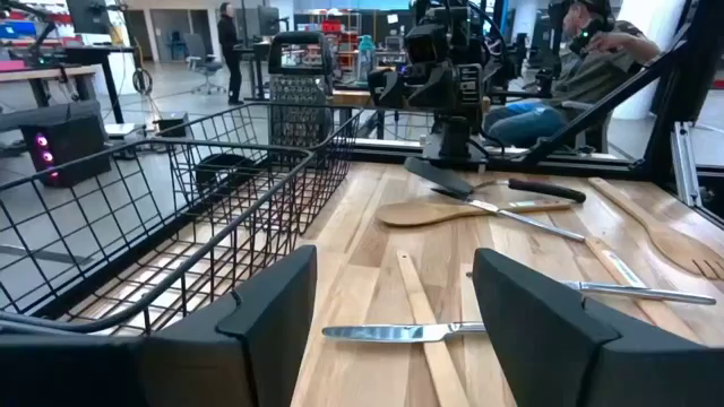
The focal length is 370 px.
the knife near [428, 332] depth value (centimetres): 31
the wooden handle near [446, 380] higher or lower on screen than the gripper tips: lower
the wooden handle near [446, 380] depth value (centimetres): 27
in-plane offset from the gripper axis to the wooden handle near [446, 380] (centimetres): right 5, then down 16
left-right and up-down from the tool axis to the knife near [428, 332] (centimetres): right 4, then down 15
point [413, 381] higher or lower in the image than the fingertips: lower
